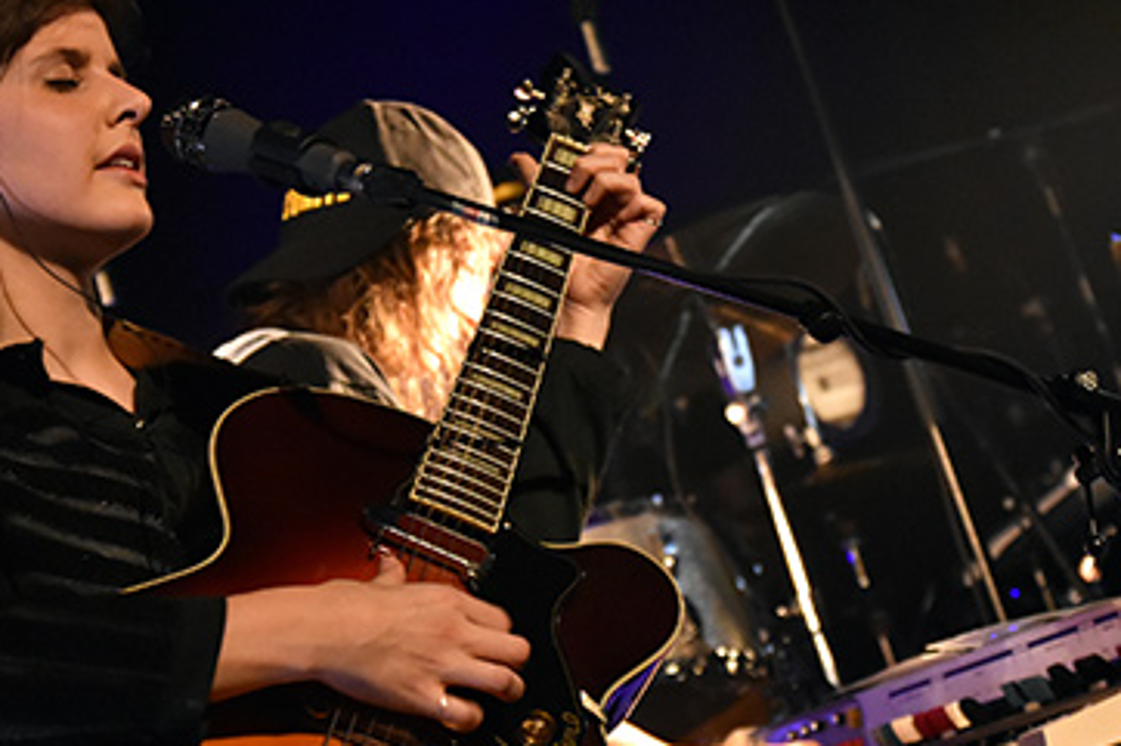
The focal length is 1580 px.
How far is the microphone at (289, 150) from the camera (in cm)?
214.5
